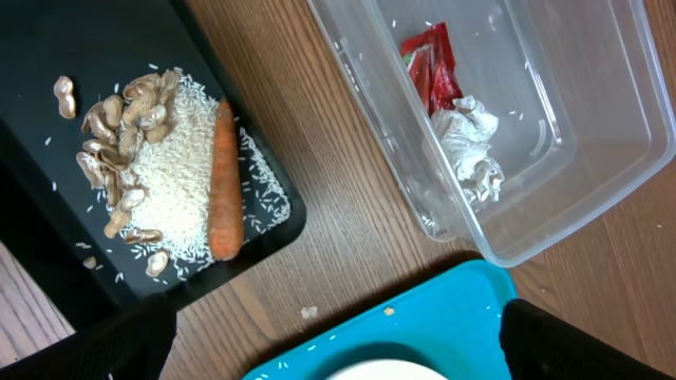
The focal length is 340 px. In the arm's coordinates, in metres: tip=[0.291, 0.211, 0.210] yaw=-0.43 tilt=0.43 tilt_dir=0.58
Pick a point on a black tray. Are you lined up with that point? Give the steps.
Black tray: pixel (63, 265)
Going straight down, the gripper lands at: (281, 207)
Gap right in the picture ≈ -0.164 m
Gap up in the picture ≈ -0.039 m
Picture right, in the arm's axes = (cos(yaw), sin(yaw)) = (cos(-0.43), sin(-0.43)) = (0.909, -0.417)
Picture up, in the arm's axes = (-sin(yaw), cos(yaw)) = (0.417, 0.909)
Move = gap right × picture right + gap up × picture up = -0.164 × (0.909, -0.417) + (-0.039) × (0.417, 0.909) = (-0.165, 0.033) m
Goal = tip + move = (0.291, 0.211) + (-0.165, 0.033) = (0.126, 0.244) m
Length of the move = √((-0.165)² + 0.033²) = 0.168 m
Lined up (within 0.02 m)? 0.168 ≥ 0.02, so no
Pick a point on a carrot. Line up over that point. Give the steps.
Carrot: pixel (223, 179)
Going straight down, the gripper lands at: (281, 207)
Gap right in the picture ≈ -0.046 m
Gap up in the picture ≈ 0.025 m
Picture right, in the arm's axes = (cos(yaw), sin(yaw)) = (cos(-0.43), sin(-0.43)) = (0.909, -0.417)
Picture up, in the arm's axes = (-sin(yaw), cos(yaw)) = (0.417, 0.909)
Move = gap right × picture right + gap up × picture up = -0.046 × (0.909, -0.417) + 0.025 × (0.417, 0.909) = (-0.031, 0.042) m
Goal = tip + move = (0.291, 0.211) + (-0.031, 0.042) = (0.260, 0.253) m
Length of the move = √((-0.031)² + 0.042²) = 0.052 m
Lined up to begin with (within 0.02 m)? 0.052 ≥ 0.02, so no
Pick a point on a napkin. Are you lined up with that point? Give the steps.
Napkin: pixel (470, 149)
Going straight down, the gripper lands at: (281, 207)
Gap right in the picture ≈ 0.136 m
Gap up in the picture ≈ 0.051 m
Picture right, in the arm's axes = (cos(yaw), sin(yaw)) = (cos(-0.43), sin(-0.43)) = (0.909, -0.417)
Picture up, in the arm's axes = (-sin(yaw), cos(yaw)) = (0.417, 0.909)
Move = gap right × picture right + gap up × picture up = 0.136 × (0.909, -0.417) + 0.051 × (0.417, 0.909) = (0.145, -0.010) m
Goal = tip + move = (0.291, 0.211) + (0.145, -0.010) = (0.436, 0.201) m
Length of the move = √(0.145² + (-0.010)²) = 0.145 m
Lined up (within 0.02 m)? 0.145 ≥ 0.02, so no
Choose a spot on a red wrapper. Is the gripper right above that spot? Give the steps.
Red wrapper: pixel (432, 68)
Going straight down, the gripper lands at: (281, 207)
Gap right in the picture ≈ 0.125 m
Gap up in the picture ≈ 0.120 m
Picture right, in the arm's axes = (cos(yaw), sin(yaw)) = (cos(-0.43), sin(-0.43)) = (0.909, -0.417)
Picture up, in the arm's axes = (-sin(yaw), cos(yaw)) = (0.417, 0.909)
Move = gap right × picture right + gap up × picture up = 0.125 × (0.909, -0.417) + 0.120 × (0.417, 0.909) = (0.164, 0.057) m
Goal = tip + move = (0.291, 0.211) + (0.164, 0.057) = (0.455, 0.268) m
Length of the move = √(0.164² + 0.057²) = 0.174 m
Lined up (within 0.02 m)? 0.174 ≥ 0.02, so no
